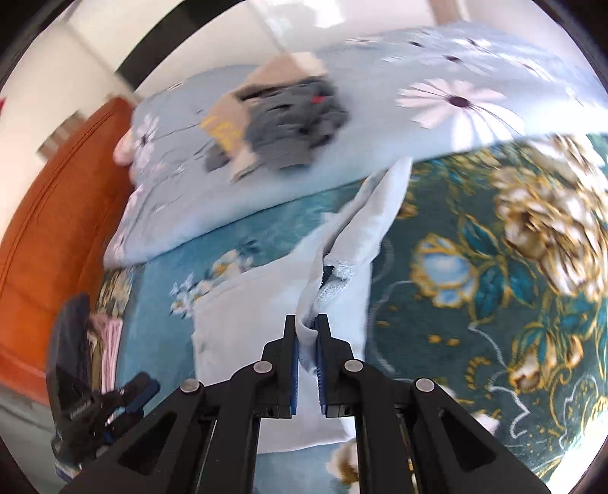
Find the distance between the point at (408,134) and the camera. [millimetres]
269 millimetres

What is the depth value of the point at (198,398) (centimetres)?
6.2 centimetres

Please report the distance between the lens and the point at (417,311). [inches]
8.2 inches

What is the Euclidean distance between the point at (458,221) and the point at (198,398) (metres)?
0.286 metres

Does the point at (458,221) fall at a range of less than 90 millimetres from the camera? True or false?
false

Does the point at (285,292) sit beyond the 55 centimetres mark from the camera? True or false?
false

